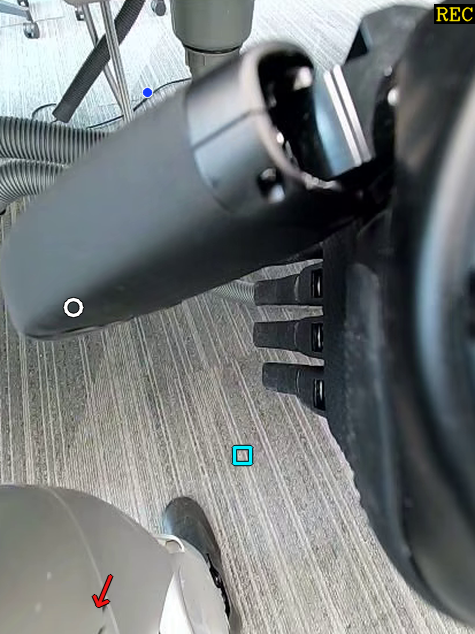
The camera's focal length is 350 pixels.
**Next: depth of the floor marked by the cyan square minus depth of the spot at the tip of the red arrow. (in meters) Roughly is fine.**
0.49 metres

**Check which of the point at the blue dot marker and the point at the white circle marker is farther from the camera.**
the point at the blue dot marker

